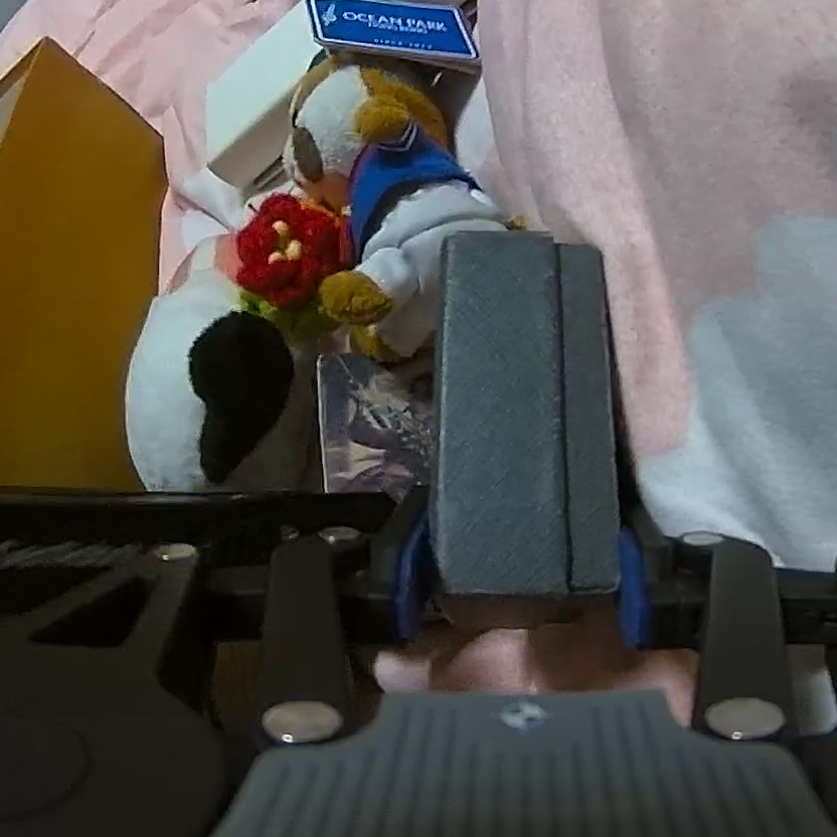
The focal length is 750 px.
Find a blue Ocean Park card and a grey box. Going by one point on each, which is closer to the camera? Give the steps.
Blue Ocean Park card: pixel (392, 29), depth ≈ 25.9 cm
Grey box: pixel (523, 411), depth ≈ 12.7 cm
Compare the depths: 12.7 < 25.9
Answer: grey box
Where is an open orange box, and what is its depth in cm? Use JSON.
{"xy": [35, 291], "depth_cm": 26.6}
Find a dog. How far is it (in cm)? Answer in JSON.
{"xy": [377, 150], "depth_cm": 23.7}
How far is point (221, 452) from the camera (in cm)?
23.0
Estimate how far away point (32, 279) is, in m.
0.266
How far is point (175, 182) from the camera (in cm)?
36.0
